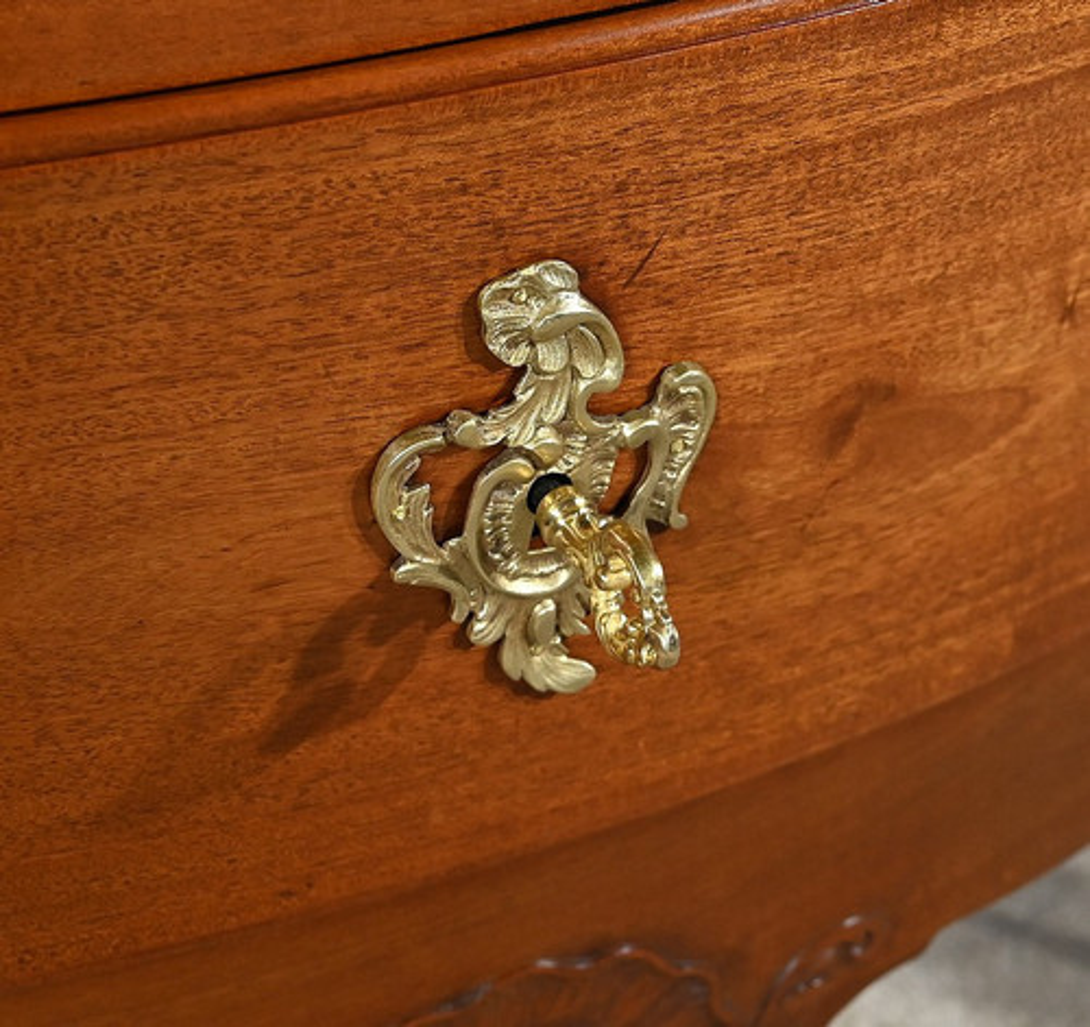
### What does the golden metal hardware at pixel column 554, row 491 measure across?
It measures about 6.5cm.

### How long is the golden metal hardware at pixel column 554, row 491, measured along its longest visible side?
It's about 9.2cm long.

### What depth does the camera see the golden metal hardware at pixel column 554, row 491 at?
Roughly 55.0cm.

